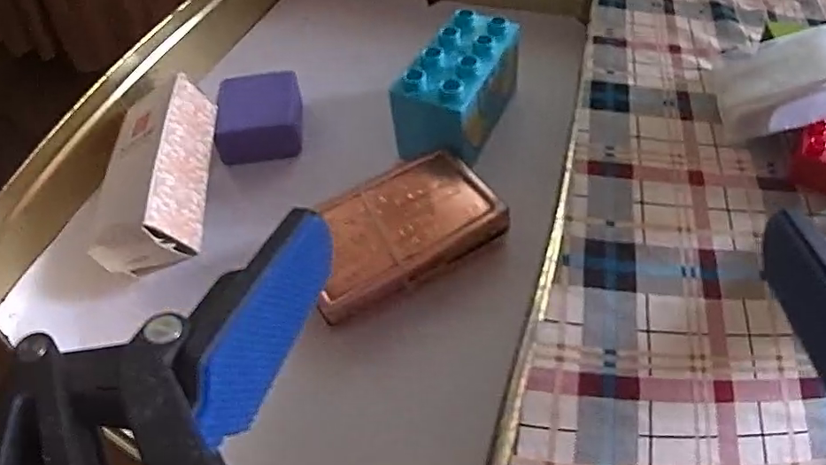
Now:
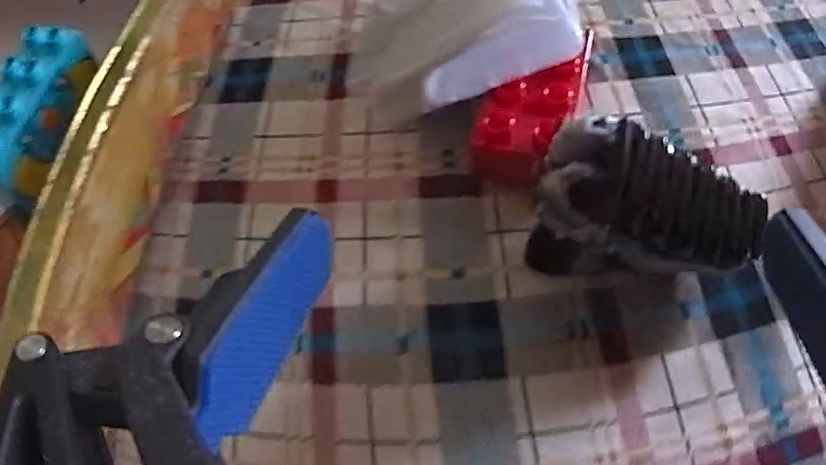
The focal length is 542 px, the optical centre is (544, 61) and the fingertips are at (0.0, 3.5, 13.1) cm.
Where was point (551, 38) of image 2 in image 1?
out of view
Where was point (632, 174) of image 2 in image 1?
out of view
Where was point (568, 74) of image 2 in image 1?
out of view
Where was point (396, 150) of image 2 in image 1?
[737, 158]
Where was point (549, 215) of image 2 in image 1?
out of view
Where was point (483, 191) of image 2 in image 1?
[797, 190]
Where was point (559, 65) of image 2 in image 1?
out of view
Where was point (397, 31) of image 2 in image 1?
[738, 80]
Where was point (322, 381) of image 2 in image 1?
[712, 296]
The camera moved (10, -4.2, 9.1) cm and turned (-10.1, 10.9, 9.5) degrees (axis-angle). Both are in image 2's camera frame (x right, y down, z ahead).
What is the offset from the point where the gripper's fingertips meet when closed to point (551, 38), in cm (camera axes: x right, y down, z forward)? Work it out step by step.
Same point in image 1: out of view, so can't triangulate
Estimated depth ≈ 16.5 cm
Right of the camera = (x - centre x) * depth / focal length = (551 - 544) * 16.5 / 542 = 0.2 cm
Down from the camera = (y - centre y) * depth / focal length = (38 - 61) * 16.5 / 542 = -0.7 cm
Offset = (right, down, depth) - fingertips = (0.2, -0.7, 16.5) - (0.0, 3.5, 13.1) = (0.2, -4.2, 3.4) cm
Between the fingers? no
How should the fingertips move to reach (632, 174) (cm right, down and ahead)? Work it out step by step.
Same point in image 1: out of view, so can't triangulate
Estimated depth ≈ 12.1 cm
Right of the camera = (x - centre x) * depth / focal length = (632 - 544) * 12.1 / 542 = 2.0 cm
Down from the camera = (y - centre y) * depth / focal length = (174 - 61) * 12.1 / 542 = 2.5 cm
Offset = (right, down, depth) - fingertips = (2.0, 2.5, 12.1) - (0.0, 3.5, 13.1) = (2.0, -1.0, -1.0) cm
Between the fingers? maybe
